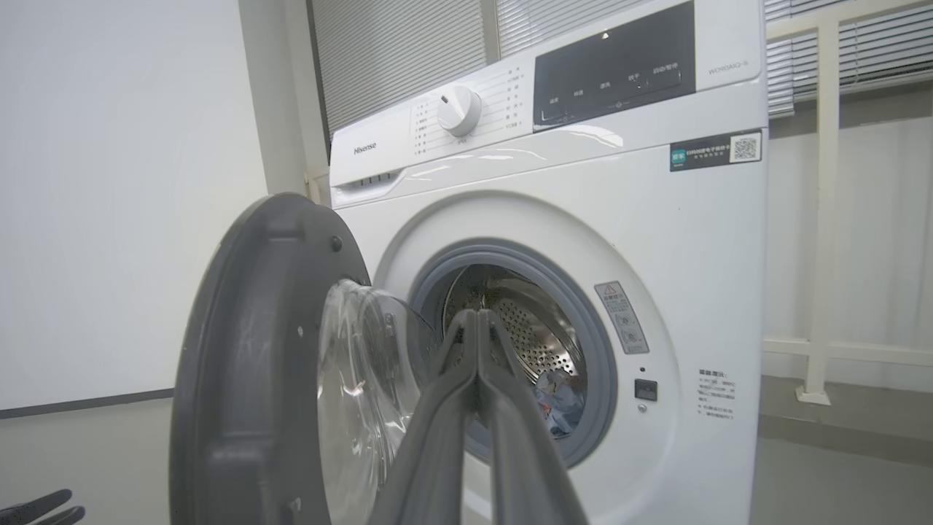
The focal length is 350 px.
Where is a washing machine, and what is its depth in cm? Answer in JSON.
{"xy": [549, 190], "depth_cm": 37.6}
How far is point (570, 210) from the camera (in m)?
0.363
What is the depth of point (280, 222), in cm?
26.0
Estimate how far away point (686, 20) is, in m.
0.282
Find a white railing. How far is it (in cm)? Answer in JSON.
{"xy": [818, 347], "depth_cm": 85.6}
